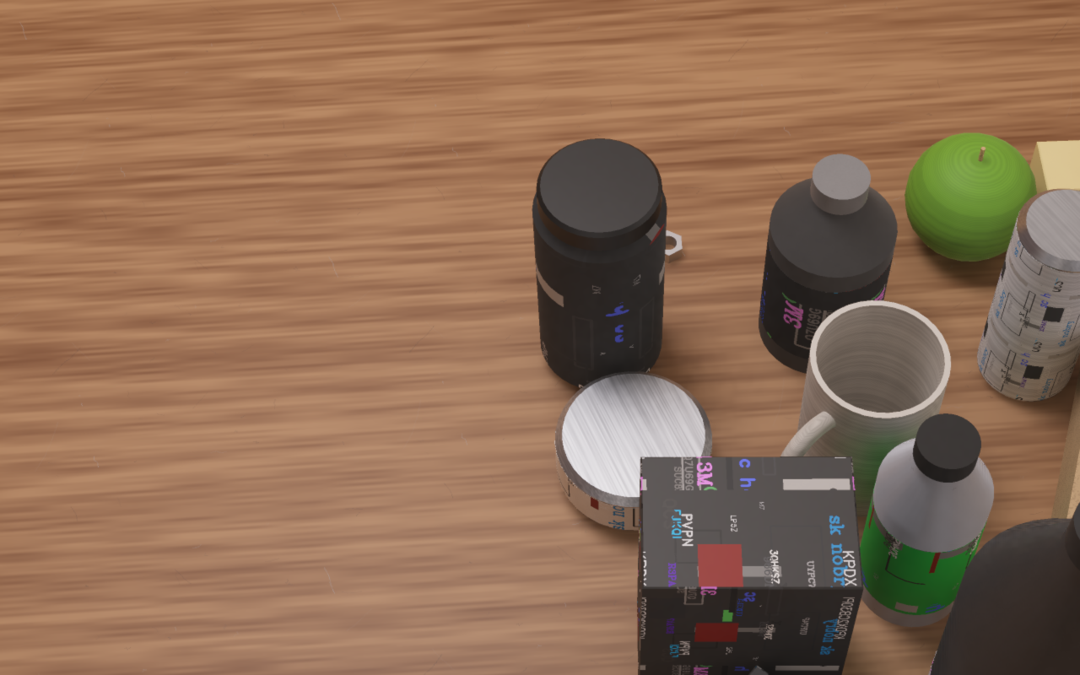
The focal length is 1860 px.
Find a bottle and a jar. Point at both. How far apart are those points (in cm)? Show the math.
Bottle: at (925, 522), depth ≈ 88.7 cm
Jar: at (599, 260), depth ≈ 94.9 cm
Difference across the image ≈ 19.9 cm
Depth difference = 94.9 - 88.7 = 6.2 cm
Distance = √(difference across the image² + depth difference²) = √(19.9² + 6.2²) = 20.8 cm
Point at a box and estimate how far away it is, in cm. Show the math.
Location: (747, 564)
Edges: (638, 565), (861, 565)
Size in pixels = 861 - 638 = 223 px
Real size ≈ 9.8 cm
Depth = focal length × real size / size in pixels = 1860 × 9.8 / 223 = 81.7 cm
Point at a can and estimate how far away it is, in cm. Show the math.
Location: (618, 439)
Edges: (569, 500), (681, 385)
Size in pixels = √((681 - 569)² + (500 - 385)²) = 161 px
Real size ≈ 8.8 cm
Depth = focal length × real size / size in pixels = 1860 × 8.8 / 161 = 101.7 cm
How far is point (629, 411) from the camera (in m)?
1.011
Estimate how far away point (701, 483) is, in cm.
84.3
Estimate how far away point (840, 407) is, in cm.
92.9
